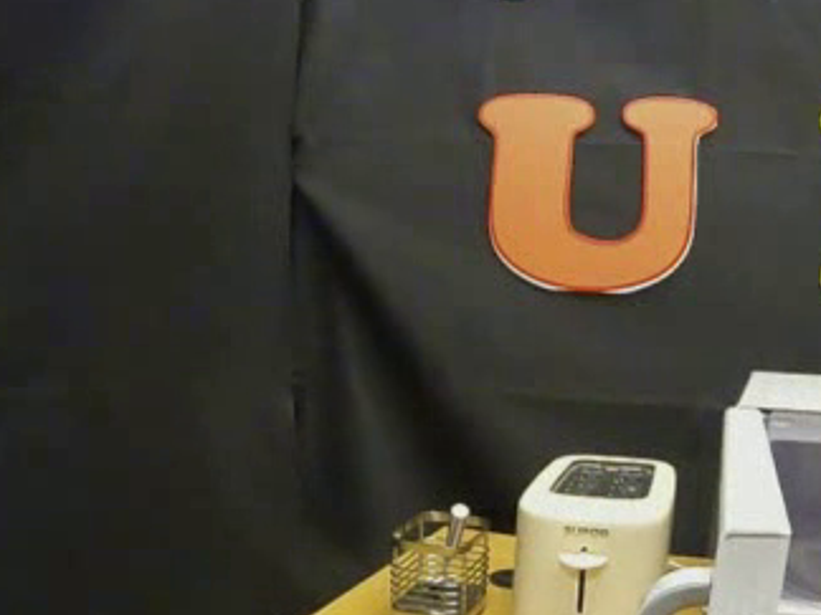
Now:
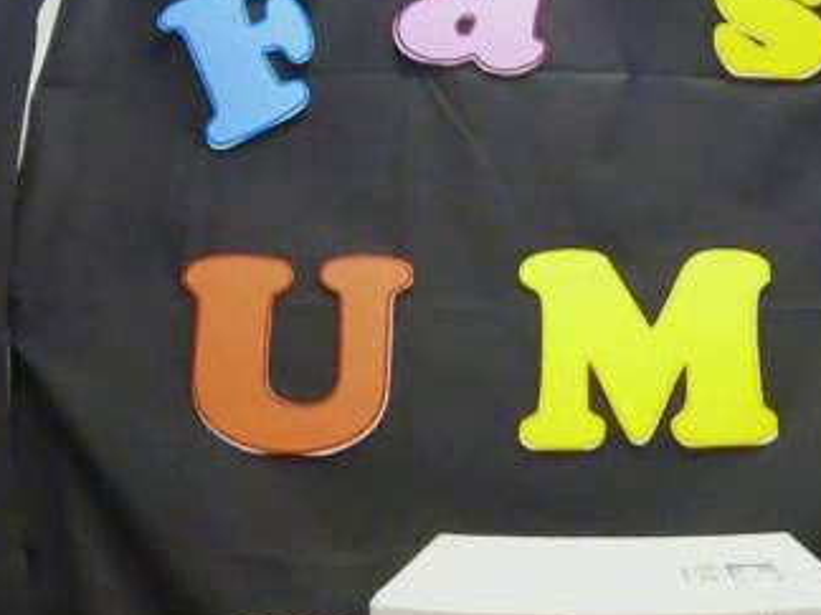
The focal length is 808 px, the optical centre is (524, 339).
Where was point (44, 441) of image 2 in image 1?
[324, 281]
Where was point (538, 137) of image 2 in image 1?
out of view
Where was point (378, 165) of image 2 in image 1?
[676, 15]
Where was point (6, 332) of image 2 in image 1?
[289, 171]
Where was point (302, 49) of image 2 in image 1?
out of view
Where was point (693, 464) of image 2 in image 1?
out of view
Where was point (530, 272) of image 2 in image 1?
out of view
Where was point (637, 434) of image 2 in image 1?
out of view
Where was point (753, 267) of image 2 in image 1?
out of view
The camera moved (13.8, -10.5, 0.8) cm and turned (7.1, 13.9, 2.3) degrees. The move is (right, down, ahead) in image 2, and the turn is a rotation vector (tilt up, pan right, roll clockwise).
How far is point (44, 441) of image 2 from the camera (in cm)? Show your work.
In image 1: (324, 281)
Lens distortion: too large to triangulate
Depth by eye: about 95.8 cm
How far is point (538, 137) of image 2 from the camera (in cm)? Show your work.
In image 1: out of view, so can't triangulate
Depth by eye: about 108.6 cm
